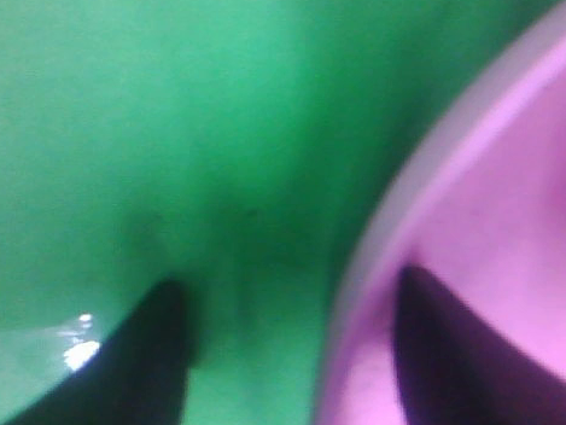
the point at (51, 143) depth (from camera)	102 mm
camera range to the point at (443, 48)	101 mm
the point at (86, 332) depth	118 mm
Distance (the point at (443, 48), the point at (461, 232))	33 mm
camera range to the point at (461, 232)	111 mm
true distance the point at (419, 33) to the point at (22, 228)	77 mm
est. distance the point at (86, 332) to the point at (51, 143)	38 mm
